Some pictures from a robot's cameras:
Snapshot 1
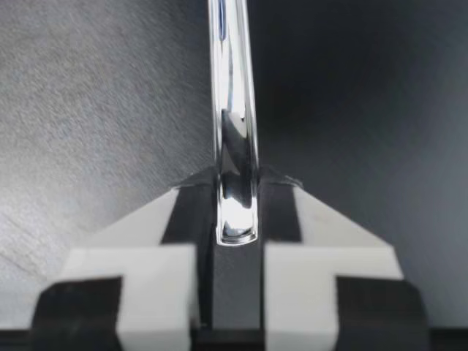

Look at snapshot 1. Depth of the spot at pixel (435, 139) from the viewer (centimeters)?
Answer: roughly 17.4 centimetres
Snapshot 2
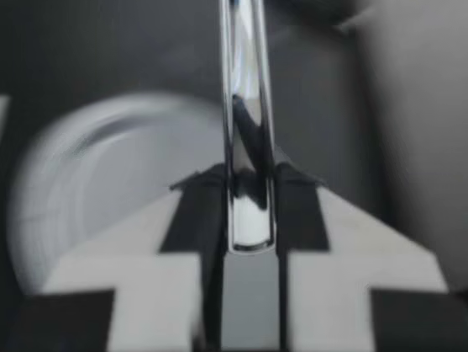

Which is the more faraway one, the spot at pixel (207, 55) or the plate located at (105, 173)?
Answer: the spot at pixel (207, 55)
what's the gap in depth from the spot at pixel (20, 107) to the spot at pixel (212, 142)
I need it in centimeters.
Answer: roughly 9.7 centimetres
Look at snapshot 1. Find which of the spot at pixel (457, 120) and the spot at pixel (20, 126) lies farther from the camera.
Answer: the spot at pixel (20, 126)
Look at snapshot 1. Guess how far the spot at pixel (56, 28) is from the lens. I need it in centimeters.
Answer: roughly 18.0 centimetres
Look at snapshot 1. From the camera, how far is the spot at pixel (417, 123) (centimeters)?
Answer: roughly 17.2 centimetres
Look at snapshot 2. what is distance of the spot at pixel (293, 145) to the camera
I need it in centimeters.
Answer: roughly 58.0 centimetres
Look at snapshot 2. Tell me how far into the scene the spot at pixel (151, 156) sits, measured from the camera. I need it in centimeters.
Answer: roughly 46.4 centimetres
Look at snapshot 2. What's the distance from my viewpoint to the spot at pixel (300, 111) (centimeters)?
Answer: roughly 62.0 centimetres
